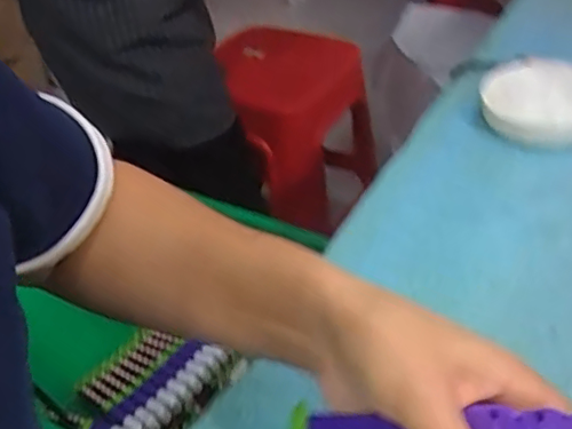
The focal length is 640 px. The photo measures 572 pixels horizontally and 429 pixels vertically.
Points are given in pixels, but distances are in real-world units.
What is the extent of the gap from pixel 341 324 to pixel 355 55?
1.150m

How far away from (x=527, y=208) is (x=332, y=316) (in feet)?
0.893

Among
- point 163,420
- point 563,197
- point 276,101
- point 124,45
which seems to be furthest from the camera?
point 276,101

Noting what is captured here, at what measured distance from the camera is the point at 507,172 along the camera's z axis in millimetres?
530

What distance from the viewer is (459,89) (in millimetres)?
618

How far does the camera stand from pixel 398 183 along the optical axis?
53.7 cm

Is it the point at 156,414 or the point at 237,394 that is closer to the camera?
the point at 237,394

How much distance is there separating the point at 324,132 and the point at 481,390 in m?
1.256

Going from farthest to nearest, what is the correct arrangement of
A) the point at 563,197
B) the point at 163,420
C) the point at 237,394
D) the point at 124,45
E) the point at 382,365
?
the point at 124,45 → the point at 163,420 → the point at 563,197 → the point at 237,394 → the point at 382,365

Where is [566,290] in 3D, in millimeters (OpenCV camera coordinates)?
(193, 52, 446)

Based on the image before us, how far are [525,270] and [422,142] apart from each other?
0.518 ft

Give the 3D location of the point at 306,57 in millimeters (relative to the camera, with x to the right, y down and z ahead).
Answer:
(46, -364, 1484)

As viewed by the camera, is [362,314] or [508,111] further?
[508,111]

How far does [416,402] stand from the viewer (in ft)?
0.825

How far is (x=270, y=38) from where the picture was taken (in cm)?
155.4

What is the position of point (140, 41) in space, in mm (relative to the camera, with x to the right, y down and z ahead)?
(-207, -246, 905)

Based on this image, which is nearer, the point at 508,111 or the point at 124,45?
the point at 508,111

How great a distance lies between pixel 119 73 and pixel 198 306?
658 mm

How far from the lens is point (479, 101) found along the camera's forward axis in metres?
0.585

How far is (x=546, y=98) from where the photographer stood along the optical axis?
0.574 meters

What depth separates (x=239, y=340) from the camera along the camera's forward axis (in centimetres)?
33.8

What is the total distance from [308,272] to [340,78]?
1147 millimetres

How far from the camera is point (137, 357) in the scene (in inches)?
30.32
